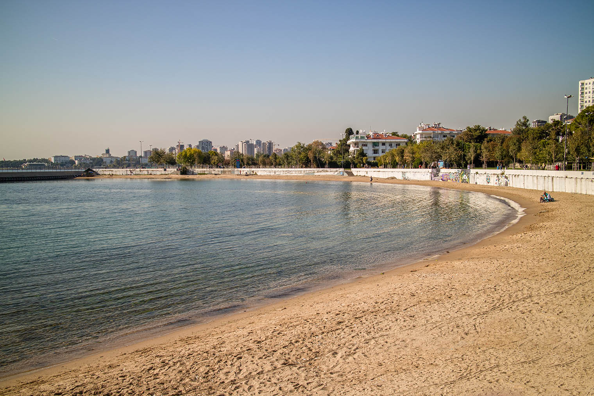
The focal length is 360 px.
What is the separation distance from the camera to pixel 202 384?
19.5 feet

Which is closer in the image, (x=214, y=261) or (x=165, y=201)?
(x=214, y=261)

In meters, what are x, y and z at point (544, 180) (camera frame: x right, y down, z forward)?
(28.41, -2.02, 41.16)

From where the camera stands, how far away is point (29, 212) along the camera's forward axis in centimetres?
3778

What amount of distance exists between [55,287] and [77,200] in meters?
43.0

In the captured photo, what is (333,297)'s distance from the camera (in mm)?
10688

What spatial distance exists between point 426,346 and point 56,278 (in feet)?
45.0

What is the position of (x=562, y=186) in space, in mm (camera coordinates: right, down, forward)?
(27249, -1161, 36688)

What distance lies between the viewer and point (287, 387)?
5.69 metres

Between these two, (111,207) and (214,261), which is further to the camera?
(111,207)

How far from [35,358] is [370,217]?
81.7 feet

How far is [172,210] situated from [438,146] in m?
62.5

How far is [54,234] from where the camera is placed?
24000 mm

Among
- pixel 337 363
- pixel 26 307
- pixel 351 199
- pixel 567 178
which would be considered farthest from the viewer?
pixel 351 199

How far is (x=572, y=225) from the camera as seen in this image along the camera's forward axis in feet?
64.0

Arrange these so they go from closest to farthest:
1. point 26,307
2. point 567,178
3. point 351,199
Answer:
1. point 26,307
2. point 567,178
3. point 351,199

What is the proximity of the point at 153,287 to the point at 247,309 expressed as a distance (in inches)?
161

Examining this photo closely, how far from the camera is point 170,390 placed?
5.80 meters

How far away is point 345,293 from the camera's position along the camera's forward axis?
1092 centimetres

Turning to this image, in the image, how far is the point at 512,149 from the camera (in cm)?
6731

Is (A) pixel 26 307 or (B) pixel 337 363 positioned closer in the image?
(B) pixel 337 363

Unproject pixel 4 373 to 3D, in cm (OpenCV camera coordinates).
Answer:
(-590, 354, 721)

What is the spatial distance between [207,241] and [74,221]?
1620 centimetres
